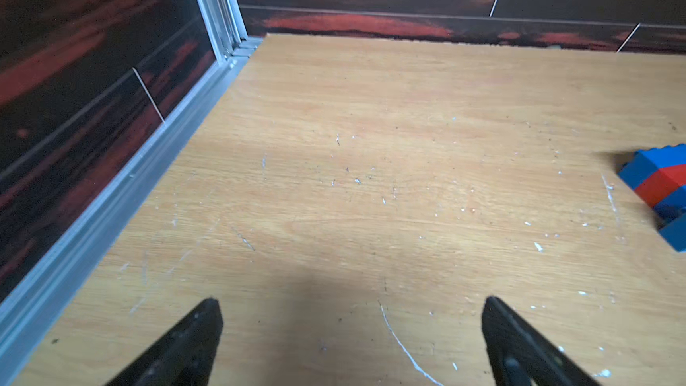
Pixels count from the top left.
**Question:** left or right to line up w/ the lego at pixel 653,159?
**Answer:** Right

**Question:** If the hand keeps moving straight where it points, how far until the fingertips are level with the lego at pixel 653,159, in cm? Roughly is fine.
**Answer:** 15cm

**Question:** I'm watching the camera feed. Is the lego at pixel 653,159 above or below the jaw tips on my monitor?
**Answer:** Above

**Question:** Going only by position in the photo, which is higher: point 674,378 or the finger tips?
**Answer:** The finger tips

